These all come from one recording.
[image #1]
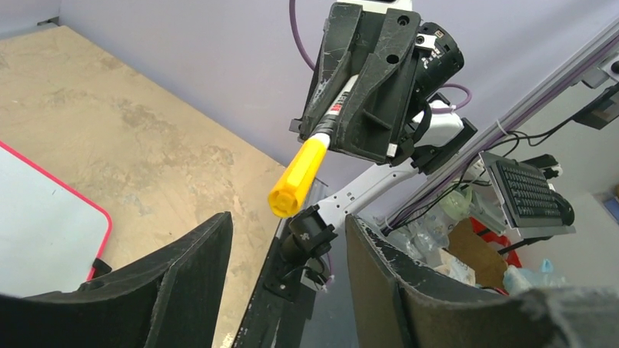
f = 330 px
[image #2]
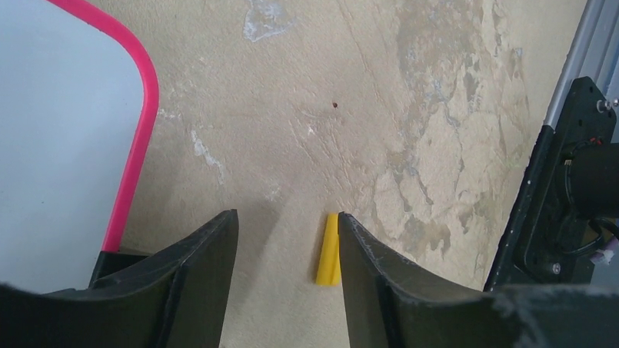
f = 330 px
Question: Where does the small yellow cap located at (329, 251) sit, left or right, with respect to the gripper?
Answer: right

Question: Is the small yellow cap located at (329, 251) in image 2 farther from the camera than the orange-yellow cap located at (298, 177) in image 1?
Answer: Yes.

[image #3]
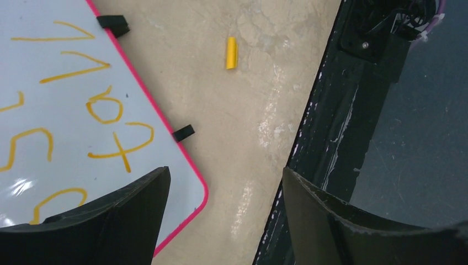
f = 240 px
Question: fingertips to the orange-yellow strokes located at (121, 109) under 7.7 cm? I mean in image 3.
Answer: No.

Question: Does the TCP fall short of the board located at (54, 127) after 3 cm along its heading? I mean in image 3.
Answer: Yes.

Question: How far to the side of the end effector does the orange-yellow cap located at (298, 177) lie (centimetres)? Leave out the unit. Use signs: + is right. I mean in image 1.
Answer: 0.6

